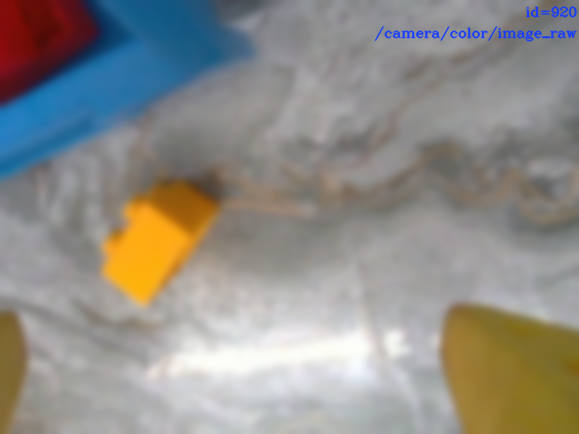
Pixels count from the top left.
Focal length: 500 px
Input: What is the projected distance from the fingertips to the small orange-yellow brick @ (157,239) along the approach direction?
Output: 6.0 centimetres
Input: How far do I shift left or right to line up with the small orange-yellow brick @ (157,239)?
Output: left: 2.3 centimetres
